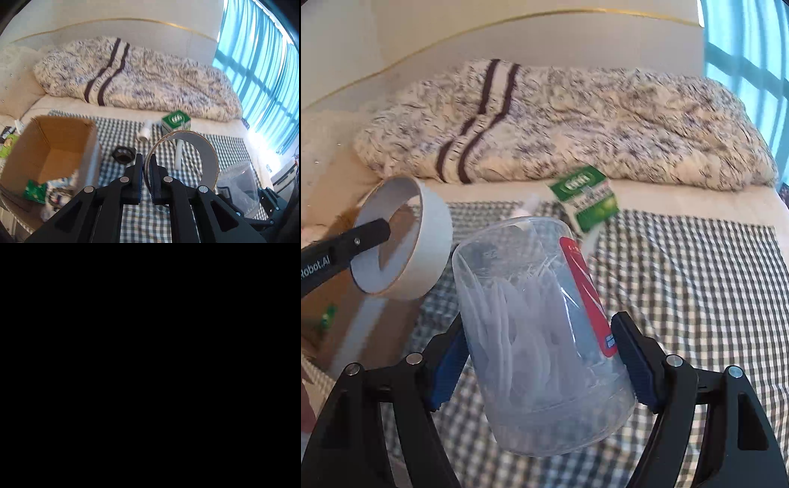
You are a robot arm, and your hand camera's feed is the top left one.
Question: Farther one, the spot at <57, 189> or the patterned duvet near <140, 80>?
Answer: the patterned duvet near <140, 80>

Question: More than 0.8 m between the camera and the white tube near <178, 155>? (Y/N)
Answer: N.

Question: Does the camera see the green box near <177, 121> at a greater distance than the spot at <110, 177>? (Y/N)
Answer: Y.

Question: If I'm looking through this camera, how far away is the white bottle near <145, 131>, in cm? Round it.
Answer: I'd estimate 41 cm.

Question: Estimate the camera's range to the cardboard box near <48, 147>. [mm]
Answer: 297 mm, roughly.

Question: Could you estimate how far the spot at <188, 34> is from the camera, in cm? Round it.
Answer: It's about 85 cm away.

